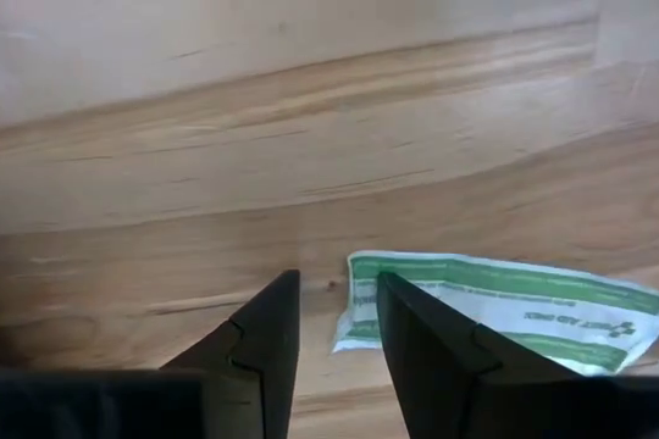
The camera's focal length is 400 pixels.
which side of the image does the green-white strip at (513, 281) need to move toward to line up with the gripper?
left

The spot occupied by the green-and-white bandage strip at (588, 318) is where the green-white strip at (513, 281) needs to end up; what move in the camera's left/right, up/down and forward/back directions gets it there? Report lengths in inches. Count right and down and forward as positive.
1.0, 0.5, 0.2

